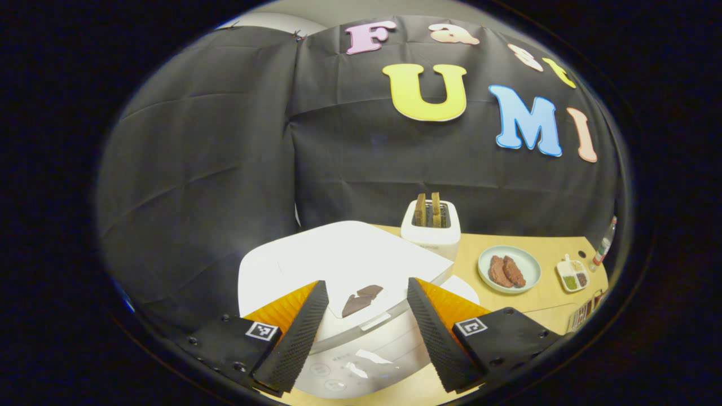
Q: From the camera, how far is the spot at pixel [289, 173]? (Unit: cm) Just the number.
A: 87.5
Q: From this vantage point, how far off is the spot at pixel [415, 136]? (Unit: cm) Just the number.
A: 61.5
Q: Which is the far one, the spot at pixel [513, 253] or the spot at pixel [410, 167]?
A: spot at pixel [410, 167]
Q: Checking: how far is the spot at pixel [377, 76] from my camera right now? (Unit: cm) Just the number.
A: 57.4
